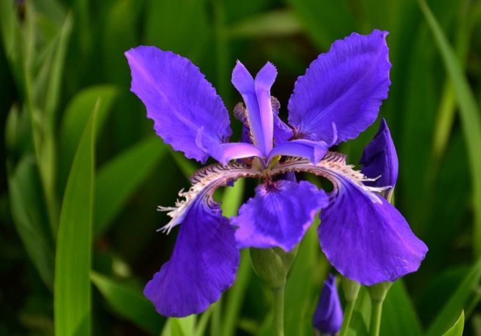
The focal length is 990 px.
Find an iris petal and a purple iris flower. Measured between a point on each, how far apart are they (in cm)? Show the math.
Iris petal: at (361, 226), depth ≈ 30.5 cm
Purple iris flower: at (265, 160), depth ≈ 32.4 cm
Gap in the image plane ≈ 3.5 cm
Depth gap = 32.4 - 30.5 = 1.9 cm
Straight-line distance = √(gap in the image plane² + depth gap²) = √(3.5² + 1.9²) = 4.0 cm
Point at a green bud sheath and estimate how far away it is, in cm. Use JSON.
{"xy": [272, 265], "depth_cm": 31.5}
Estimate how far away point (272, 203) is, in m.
0.301
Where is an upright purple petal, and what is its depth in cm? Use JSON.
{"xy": [178, 101], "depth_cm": 31.6}
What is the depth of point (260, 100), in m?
0.326
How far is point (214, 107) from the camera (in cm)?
32.7
